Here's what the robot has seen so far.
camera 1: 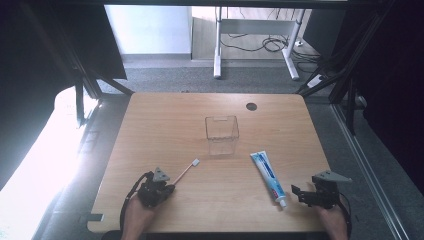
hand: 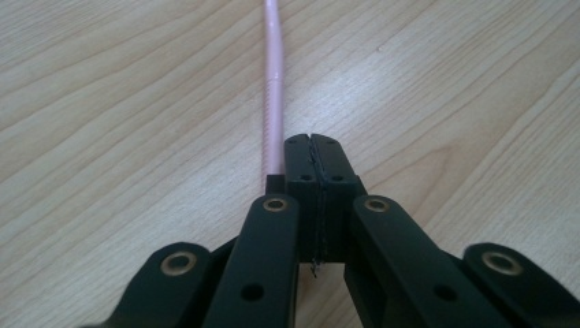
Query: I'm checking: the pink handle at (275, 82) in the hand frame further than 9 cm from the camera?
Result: yes
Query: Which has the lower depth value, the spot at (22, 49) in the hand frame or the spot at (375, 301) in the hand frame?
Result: the spot at (375, 301) in the hand frame
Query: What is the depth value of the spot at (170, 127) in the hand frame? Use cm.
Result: 12.1 cm
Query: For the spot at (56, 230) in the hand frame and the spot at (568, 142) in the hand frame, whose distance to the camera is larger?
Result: the spot at (568, 142) in the hand frame
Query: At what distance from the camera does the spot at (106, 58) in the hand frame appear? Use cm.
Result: 12.8 cm
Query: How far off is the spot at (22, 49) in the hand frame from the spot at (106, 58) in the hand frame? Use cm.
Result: 3.5 cm
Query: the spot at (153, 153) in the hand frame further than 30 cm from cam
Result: no
